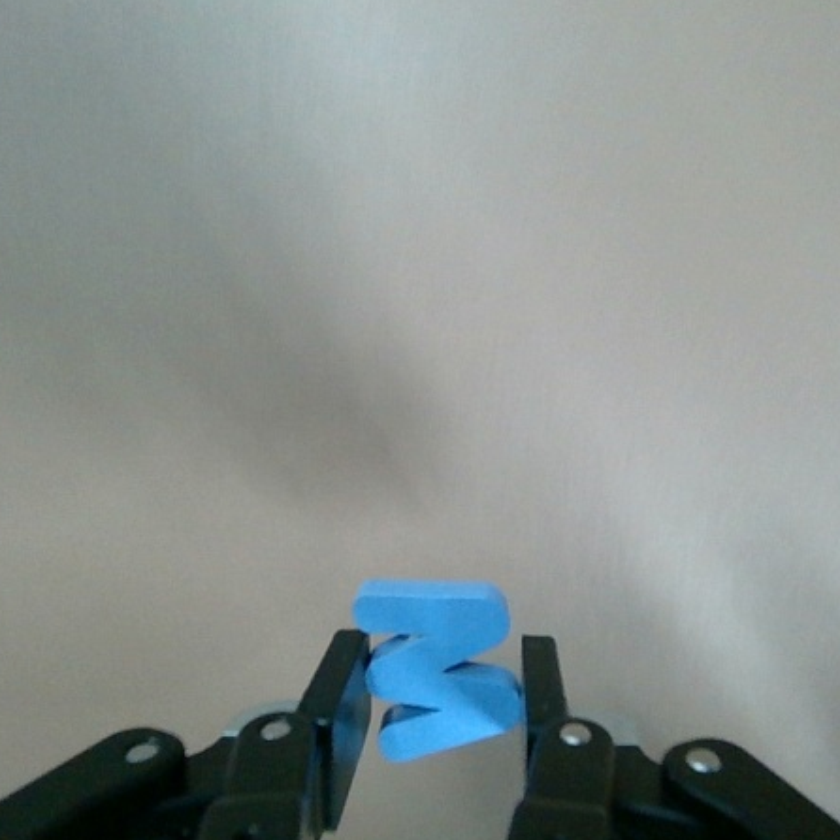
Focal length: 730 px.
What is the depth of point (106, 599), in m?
0.253
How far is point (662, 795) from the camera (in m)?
0.109
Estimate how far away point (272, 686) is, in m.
0.259
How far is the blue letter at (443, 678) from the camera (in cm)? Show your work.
Actual size: about 3.5 cm
Edges: (424, 580), (457, 746)
Size in pixels = sqrt((457 - 424)^2 + (746 - 580)^2) = 169 px
Depth = focal length * actual size / size in pixels = 730 * 3.5 / 169 = 15.1 cm
